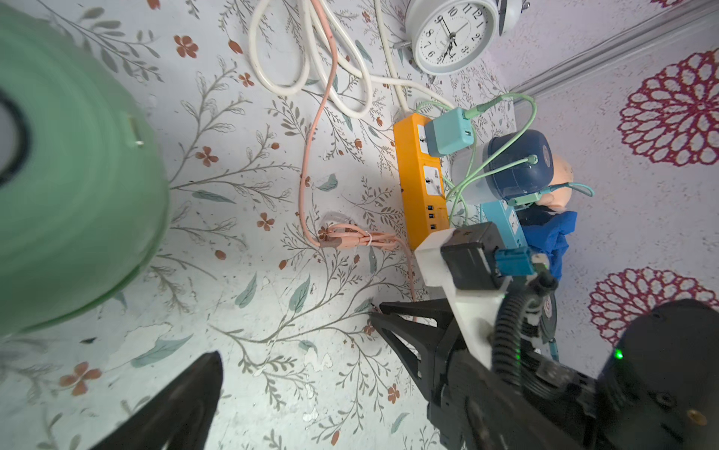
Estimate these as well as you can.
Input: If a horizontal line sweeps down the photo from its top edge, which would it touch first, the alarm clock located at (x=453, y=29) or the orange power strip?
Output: The alarm clock.
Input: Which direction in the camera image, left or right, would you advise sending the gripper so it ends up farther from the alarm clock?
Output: Left.
